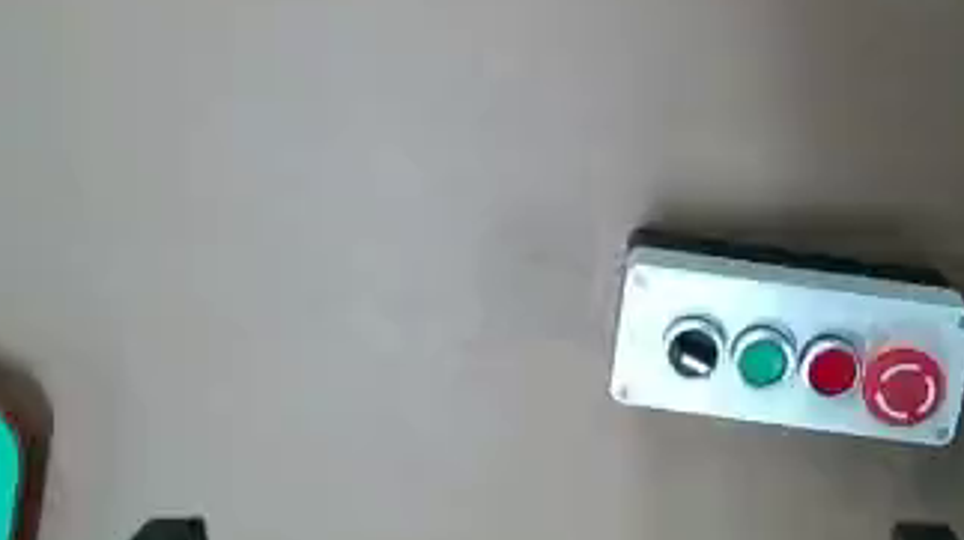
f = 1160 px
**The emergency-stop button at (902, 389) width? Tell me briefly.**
Somewhere near 0.037 metres.

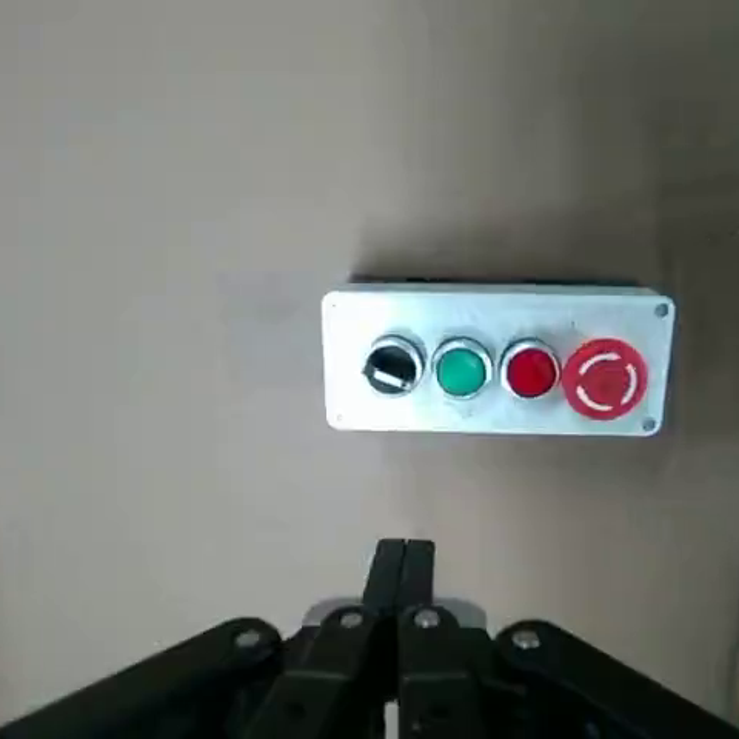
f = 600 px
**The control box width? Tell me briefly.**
Somewhere near 0.073 metres.

